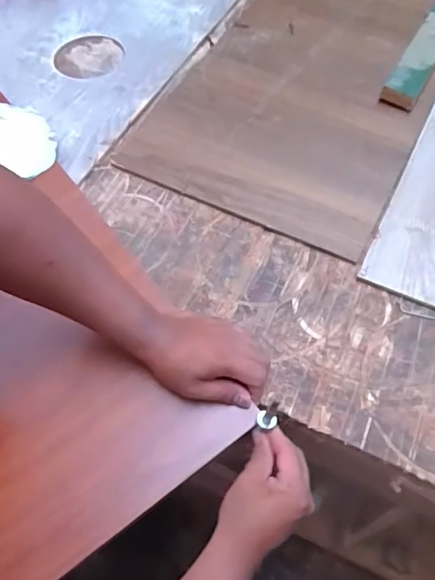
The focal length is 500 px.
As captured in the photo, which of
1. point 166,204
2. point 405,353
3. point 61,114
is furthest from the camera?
point 61,114

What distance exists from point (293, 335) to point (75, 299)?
0.253 metres

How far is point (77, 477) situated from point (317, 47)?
74.7 centimetres

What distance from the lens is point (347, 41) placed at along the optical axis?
845 mm

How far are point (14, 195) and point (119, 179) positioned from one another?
31.2 centimetres

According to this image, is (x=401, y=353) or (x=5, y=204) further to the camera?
(x=401, y=353)

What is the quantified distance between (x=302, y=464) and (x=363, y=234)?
0.298m

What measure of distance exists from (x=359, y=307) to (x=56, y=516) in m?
0.387

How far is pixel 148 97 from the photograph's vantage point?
0.773 m

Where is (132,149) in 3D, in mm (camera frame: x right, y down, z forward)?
(-122, -201, 720)

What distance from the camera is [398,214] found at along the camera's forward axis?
0.642 meters

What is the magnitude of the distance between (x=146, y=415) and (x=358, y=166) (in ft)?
1.423

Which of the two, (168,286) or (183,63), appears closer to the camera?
(168,286)

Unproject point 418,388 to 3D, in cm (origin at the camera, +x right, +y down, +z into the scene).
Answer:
(21.4, 10.5, 53.4)

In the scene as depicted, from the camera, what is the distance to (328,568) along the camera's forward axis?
1.152 metres

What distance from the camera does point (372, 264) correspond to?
60.5 centimetres

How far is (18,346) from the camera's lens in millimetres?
551

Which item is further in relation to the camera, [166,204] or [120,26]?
[120,26]

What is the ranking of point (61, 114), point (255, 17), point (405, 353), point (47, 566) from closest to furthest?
point (47, 566) → point (405, 353) → point (61, 114) → point (255, 17)

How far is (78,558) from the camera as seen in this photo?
1.473 ft

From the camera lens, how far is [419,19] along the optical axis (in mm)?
866

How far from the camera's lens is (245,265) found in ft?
2.046

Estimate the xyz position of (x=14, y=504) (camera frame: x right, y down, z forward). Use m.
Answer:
(-0.190, 0.201, 0.468)
